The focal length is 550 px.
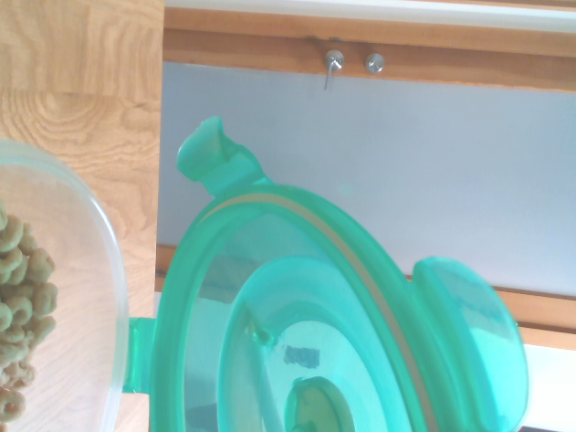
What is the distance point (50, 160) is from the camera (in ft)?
0.945

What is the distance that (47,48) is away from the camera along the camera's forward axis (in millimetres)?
281

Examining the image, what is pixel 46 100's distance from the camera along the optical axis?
285 millimetres

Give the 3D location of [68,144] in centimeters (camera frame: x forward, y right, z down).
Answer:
(30.7, -12.0, -3.9)

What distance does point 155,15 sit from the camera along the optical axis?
390mm

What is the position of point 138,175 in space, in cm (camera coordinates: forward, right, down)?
(38.8, -10.5, -2.8)

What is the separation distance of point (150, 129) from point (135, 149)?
2.5 centimetres

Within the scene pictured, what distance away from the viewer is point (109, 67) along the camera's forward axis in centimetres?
33.8

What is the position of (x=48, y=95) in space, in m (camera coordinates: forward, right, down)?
(0.286, -0.122, -0.062)

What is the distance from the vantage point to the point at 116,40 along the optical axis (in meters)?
0.344

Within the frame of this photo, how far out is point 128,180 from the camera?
1.231 feet

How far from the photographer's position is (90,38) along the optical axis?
1.040 feet

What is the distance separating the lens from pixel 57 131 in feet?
0.971

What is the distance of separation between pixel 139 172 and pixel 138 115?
0.039m
